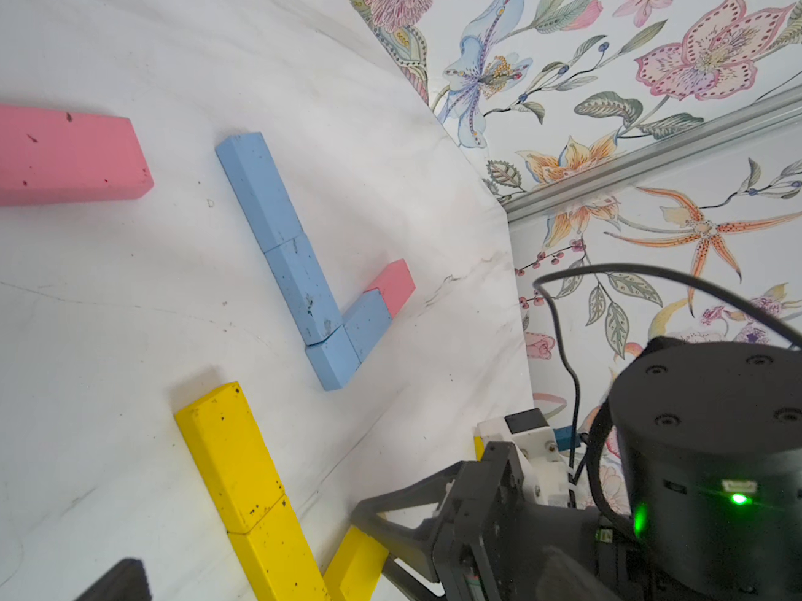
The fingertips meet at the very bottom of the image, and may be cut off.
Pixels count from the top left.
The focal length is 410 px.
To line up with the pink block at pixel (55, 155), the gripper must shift left.
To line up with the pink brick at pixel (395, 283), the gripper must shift right.
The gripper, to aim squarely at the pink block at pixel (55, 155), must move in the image up.
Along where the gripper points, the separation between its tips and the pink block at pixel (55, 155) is 0.11 meters.
